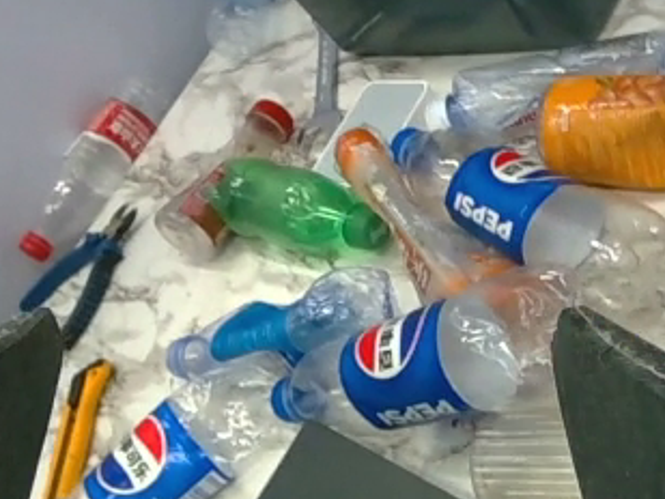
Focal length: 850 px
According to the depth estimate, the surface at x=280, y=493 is forty-nine centimetres from the camera.
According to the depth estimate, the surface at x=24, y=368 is thirteen centimetres from the camera.
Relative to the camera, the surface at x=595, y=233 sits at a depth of forty-three centimetres.
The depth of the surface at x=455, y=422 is forty-eight centimetres.
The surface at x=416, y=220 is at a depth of forty-nine centimetres.
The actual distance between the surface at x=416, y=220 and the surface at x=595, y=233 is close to ten centimetres.
